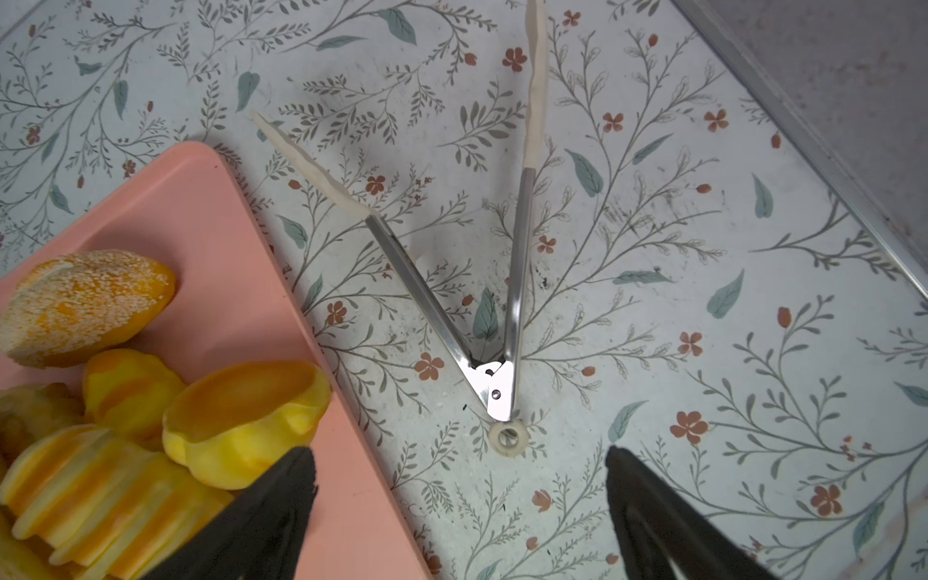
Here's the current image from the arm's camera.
Question: Is the strip of image to the left of the round speckled bun near 88,298 narrower than the strip to its right?
Answer: yes

Question: After mirroring the image top-to-bottom, on which side of the gripper, left or right, would the round speckled bun near 88,298 sit?
Answer: left

